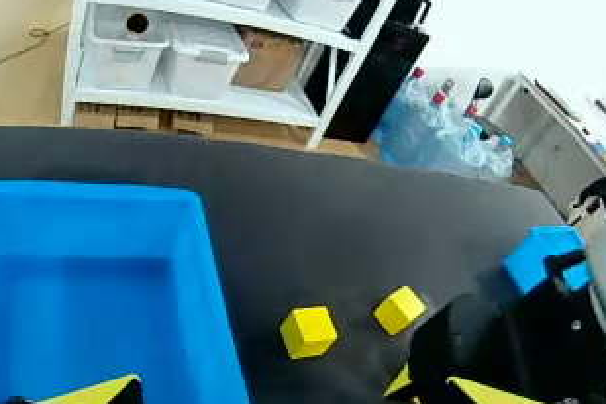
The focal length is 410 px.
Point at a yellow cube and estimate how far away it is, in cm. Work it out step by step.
Location: (308, 332)
Edge pixels: (285, 339), (333, 321)
Size in pixels = √((333 − 285)² + (339 − 321)²) = 51 px
Actual size ≈ 4.0 cm
Depth = focal length × actual size ÷ size in pixels = 410 × 4.0 ÷ 51 = 32.2 cm
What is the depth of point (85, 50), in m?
1.311
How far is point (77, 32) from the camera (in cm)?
117.4
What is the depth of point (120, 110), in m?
1.521
